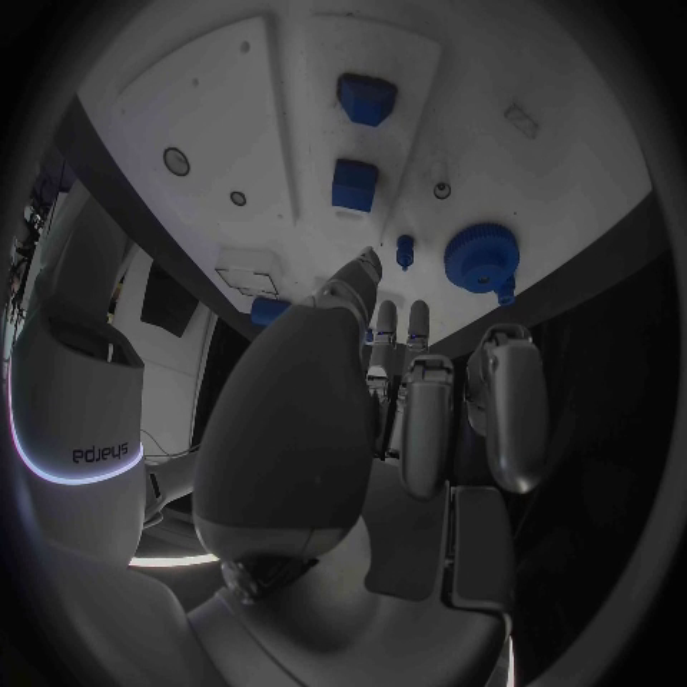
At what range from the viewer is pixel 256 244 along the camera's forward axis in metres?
0.170

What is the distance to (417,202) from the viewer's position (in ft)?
0.356

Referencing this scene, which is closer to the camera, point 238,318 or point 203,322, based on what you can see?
point 238,318

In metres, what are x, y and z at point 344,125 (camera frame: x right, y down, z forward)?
(-0.001, -0.081, 0.069)

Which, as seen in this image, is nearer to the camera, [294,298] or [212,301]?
[294,298]

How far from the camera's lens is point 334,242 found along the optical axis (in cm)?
15.1

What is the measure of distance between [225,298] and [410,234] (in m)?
0.350

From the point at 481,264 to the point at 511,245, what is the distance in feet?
0.083

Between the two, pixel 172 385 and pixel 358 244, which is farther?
pixel 172 385

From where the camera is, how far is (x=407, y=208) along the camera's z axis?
0.115m

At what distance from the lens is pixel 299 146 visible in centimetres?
8.8

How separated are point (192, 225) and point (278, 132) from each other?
14.0 cm

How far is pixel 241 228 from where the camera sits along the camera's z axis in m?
0.150

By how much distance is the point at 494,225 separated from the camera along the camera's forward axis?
0.331 ft

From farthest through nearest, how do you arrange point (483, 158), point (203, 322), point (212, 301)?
point (203, 322)
point (212, 301)
point (483, 158)

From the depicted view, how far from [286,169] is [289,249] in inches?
3.24

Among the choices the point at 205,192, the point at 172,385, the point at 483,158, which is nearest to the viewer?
the point at 483,158

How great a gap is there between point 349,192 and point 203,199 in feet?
0.390

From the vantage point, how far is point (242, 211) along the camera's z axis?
4.87 inches

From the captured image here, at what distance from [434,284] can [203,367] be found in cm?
191.8

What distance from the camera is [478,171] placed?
0.077 metres

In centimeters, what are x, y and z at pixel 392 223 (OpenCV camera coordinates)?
(3.3, -7.0, 12.9)

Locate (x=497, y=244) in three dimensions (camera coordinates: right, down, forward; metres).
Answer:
(0.103, -0.055, 0.103)
